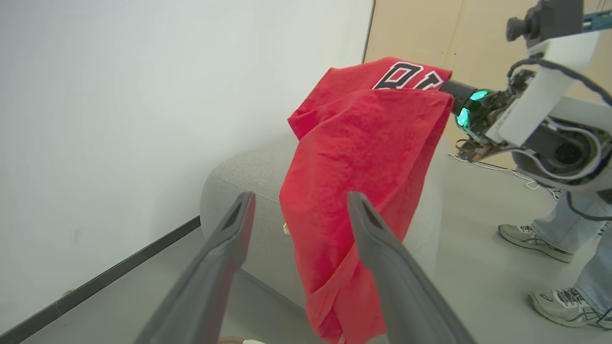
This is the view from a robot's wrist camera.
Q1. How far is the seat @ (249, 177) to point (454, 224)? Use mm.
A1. 946 millimetres

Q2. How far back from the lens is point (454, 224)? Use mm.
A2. 1013 millimetres

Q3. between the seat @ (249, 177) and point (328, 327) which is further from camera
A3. The seat @ (249, 177)

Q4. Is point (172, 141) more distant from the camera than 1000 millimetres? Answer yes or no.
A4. No

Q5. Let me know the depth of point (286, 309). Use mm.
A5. 613 millimetres

